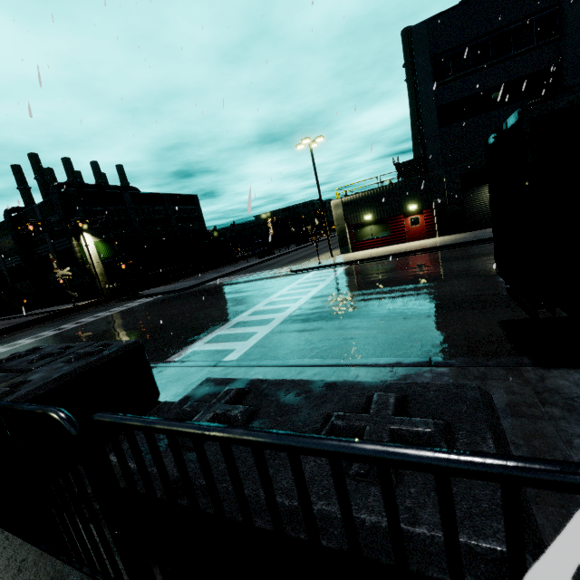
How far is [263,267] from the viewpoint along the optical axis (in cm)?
3428

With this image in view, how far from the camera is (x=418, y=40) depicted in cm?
2044

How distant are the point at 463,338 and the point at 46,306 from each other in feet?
199

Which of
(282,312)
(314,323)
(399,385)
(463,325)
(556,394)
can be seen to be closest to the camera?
(399,385)

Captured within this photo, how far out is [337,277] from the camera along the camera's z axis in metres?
17.2

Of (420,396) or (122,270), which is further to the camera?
(122,270)

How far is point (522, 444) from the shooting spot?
10.6 ft

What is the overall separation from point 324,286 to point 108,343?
477 inches

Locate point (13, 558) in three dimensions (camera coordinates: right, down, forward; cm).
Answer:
(-155, 151, 162)

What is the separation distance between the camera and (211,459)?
4.62ft

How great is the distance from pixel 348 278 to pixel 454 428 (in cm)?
1517

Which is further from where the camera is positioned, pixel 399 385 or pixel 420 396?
pixel 399 385

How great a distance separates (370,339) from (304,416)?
20.7 feet

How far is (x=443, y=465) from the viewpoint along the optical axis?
458mm

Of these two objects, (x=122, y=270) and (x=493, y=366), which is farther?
(x=122, y=270)

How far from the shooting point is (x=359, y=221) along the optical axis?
25.5 m

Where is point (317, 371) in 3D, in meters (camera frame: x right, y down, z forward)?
(0.57, 1.66, 5.94)

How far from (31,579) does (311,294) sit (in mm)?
13226

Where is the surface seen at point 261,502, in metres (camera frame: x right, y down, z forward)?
(-0.11, 0.83, 1.14)

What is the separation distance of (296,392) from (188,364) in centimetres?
677

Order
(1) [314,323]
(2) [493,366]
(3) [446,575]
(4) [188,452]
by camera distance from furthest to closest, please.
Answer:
(1) [314,323], (2) [493,366], (4) [188,452], (3) [446,575]

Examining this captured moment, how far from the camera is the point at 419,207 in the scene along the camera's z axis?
2330 cm

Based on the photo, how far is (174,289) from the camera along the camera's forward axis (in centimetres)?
2944
